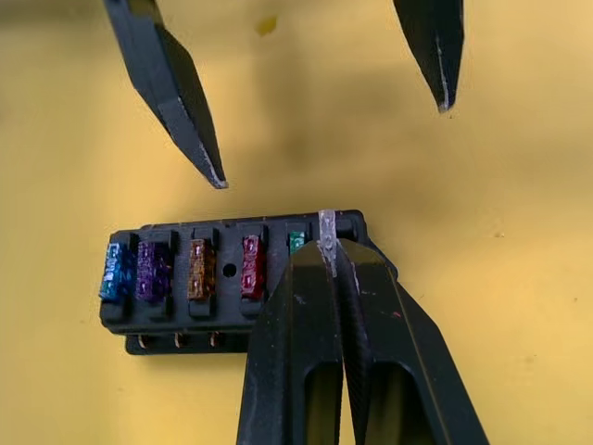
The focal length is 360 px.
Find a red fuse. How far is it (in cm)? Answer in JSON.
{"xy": [254, 255], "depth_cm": 12.3}
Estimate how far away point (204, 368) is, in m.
0.138
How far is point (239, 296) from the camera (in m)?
0.126
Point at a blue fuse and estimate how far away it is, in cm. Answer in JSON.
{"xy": [118, 283], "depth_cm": 12.7}
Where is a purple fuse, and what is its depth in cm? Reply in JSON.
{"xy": [155, 264], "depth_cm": 12.7}
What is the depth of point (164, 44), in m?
0.110
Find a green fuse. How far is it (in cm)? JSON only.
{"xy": [297, 236], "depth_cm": 12.5}
